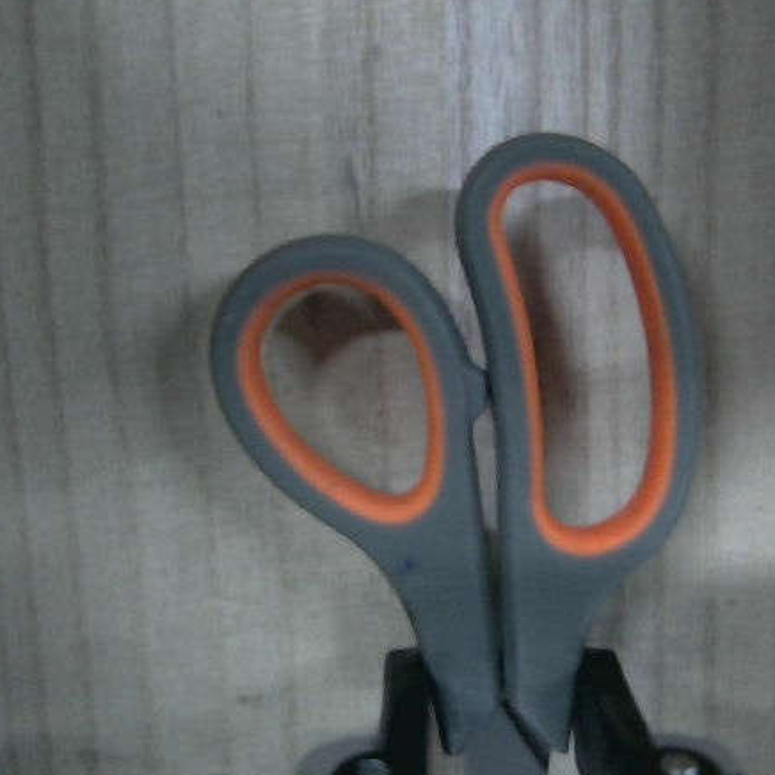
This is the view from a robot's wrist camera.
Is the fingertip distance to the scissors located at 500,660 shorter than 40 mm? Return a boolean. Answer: true
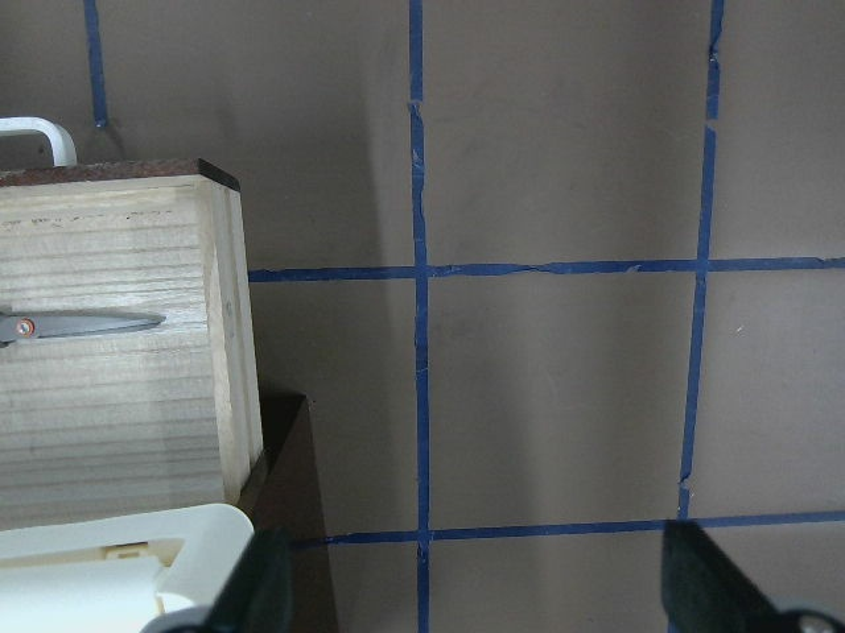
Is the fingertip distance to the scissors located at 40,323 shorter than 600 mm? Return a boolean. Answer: true
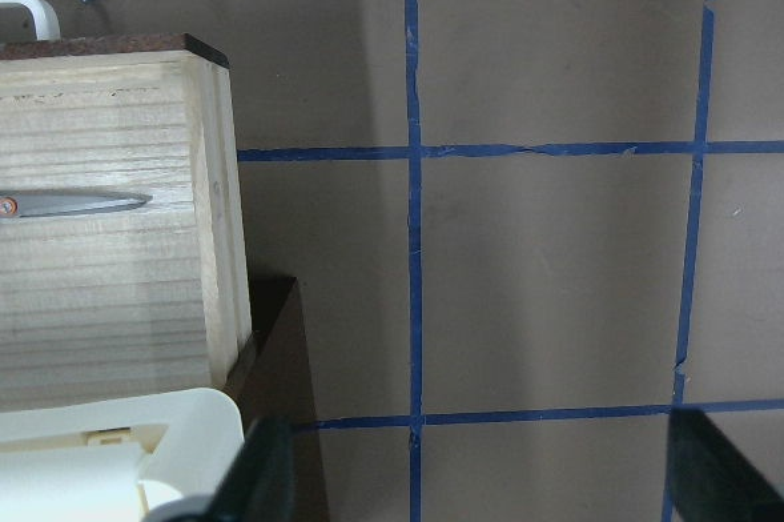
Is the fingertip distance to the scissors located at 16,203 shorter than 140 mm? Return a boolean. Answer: false
